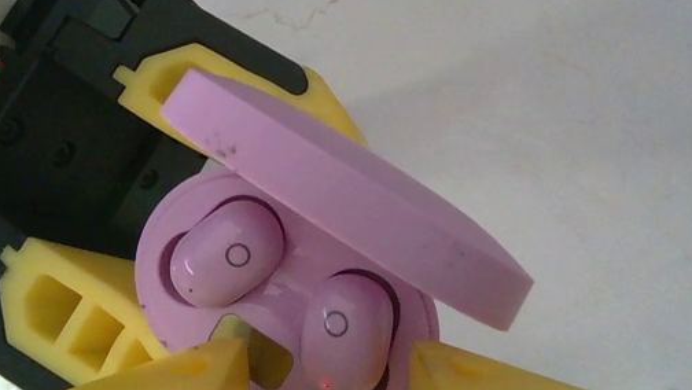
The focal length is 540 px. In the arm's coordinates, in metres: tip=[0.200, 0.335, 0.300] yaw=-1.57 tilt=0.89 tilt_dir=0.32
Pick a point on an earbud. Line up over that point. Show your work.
Earbud: at (234, 247)
Spot straight below the gripper: (329, 364)
Gap right in the picture ≈ -0.011 m
Gap up in the picture ≈ 0.018 m
Picture right, in the arm's axes = (cos(yaw), sin(yaw)) = (cos(-1.57), sin(-1.57)) = (0.001, -1.000)
Picture up, in the arm's axes = (-sin(yaw), cos(yaw)) = (1.000, 0.001)
Move = gap right × picture right + gap up × picture up = -0.011 × (0.001, -1.000) + 0.018 × (1.000, 0.001) = (0.018, 0.011) m
New position = tip + move = (0.200, 0.335) + (0.018, 0.011) = (0.218, 0.346) m
Length of the move = √(0.018² + 0.011²) = 0.021 m
Already lined up (within 0.02 m)? 0.021 ≥ 0.02, so no
